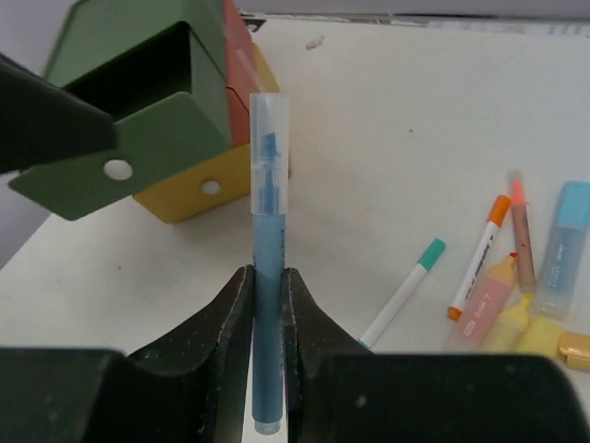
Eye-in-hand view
(1) How much distance separates the camera from the spot at pixel x=143, y=301?
Options: 5254 mm | 2410 mm | 507 mm | 1105 mm
Solution: 507 mm
(2) How much distance separates the camera from the spot at pixel x=57, y=186?
Options: 356 mm | 188 mm
Solution: 356 mm
(3) How much distance separates the camera from the spot at pixel x=43, y=199?
Options: 227 mm | 140 mm | 86 mm | 368 mm
Solution: 368 mm
(4) How much distance separates the camera from the spot at pixel x=391, y=230?
Options: 719 mm | 418 mm
Solution: 418 mm
